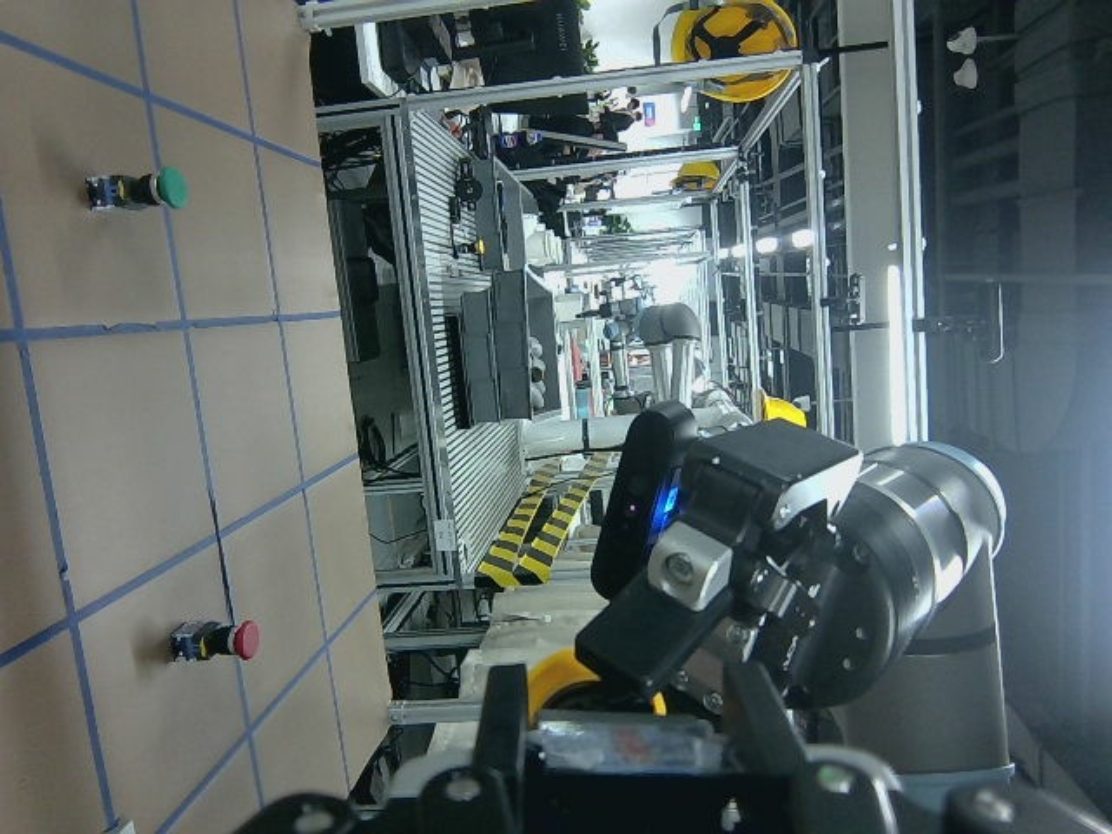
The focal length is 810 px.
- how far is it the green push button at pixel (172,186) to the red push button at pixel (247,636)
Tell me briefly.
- It's about 44.2 cm.
